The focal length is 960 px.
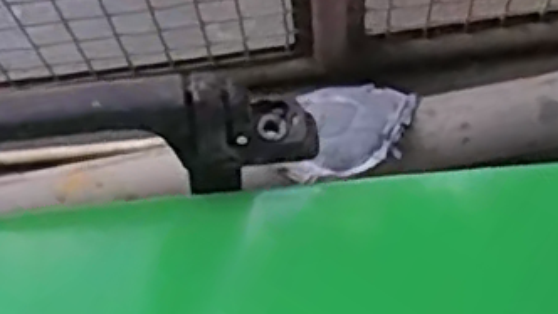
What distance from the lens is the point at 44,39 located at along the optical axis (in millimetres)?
1119

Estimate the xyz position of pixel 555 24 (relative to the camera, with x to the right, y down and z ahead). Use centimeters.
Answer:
(34.8, -16.7, 120.5)

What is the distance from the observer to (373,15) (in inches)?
45.63

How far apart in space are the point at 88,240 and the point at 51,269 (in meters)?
0.060

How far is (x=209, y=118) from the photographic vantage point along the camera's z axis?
51.4 cm

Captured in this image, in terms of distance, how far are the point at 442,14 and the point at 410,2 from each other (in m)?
0.054

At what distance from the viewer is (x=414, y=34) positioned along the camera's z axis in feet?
3.957

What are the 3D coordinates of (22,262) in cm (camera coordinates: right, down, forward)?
(-32.6, 13.5, 122.8)

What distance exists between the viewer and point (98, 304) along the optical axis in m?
1.300

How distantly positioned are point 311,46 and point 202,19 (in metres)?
0.156

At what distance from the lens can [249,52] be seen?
1.198 m

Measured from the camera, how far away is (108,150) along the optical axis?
48.75 inches

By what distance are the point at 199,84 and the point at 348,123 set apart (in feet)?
1.927

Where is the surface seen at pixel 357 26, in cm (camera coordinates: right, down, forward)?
(9.8, -16.3, 119.8)

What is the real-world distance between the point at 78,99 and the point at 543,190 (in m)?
0.300

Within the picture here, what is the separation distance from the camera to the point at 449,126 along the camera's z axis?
3.605ft

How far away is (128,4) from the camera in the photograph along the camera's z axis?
3.492 feet

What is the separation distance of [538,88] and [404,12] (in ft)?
0.599
